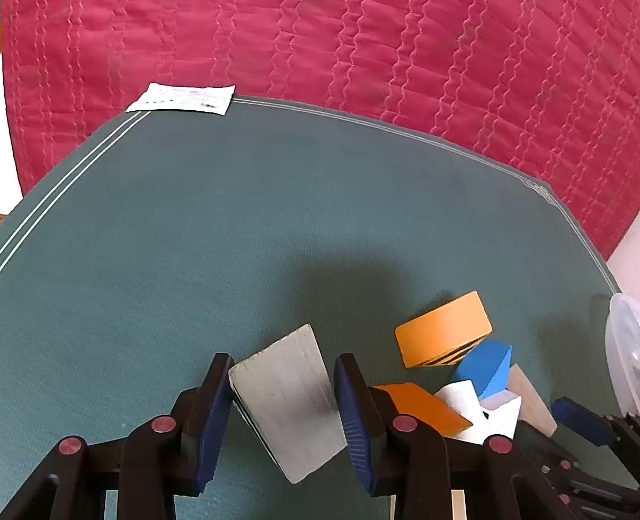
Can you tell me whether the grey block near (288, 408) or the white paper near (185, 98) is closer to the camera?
grey block
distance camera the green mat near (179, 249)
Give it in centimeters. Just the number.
21.1
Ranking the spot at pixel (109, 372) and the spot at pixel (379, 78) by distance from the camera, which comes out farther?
spot at pixel (379, 78)
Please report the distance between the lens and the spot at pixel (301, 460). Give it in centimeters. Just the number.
10.8
